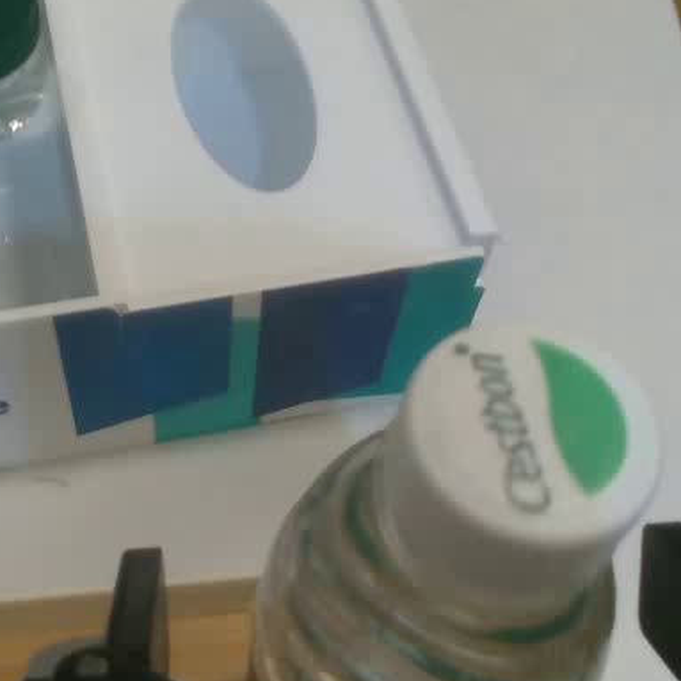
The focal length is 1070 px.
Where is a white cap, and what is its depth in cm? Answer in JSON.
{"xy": [521, 441], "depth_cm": 12.9}
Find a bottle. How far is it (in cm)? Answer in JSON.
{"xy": [434, 608], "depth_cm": 14.4}
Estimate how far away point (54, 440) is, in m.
0.325
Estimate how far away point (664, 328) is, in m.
0.369
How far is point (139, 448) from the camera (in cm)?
34.1
